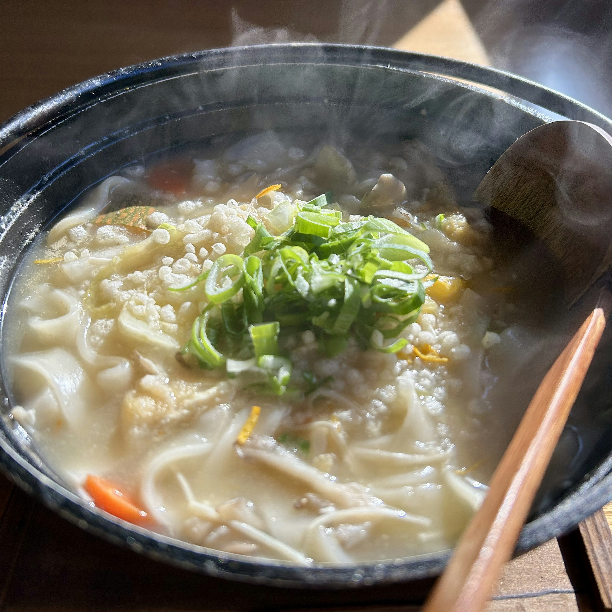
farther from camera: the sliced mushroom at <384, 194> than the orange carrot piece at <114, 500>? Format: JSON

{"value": true}

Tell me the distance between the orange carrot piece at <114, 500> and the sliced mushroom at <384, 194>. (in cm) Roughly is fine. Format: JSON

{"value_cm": 14}

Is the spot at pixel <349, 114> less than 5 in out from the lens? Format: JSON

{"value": false}

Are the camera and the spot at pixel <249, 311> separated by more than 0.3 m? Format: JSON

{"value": false}

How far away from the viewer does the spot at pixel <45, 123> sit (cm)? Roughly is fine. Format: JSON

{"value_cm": 22}

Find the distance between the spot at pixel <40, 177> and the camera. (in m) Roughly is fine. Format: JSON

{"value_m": 0.23}

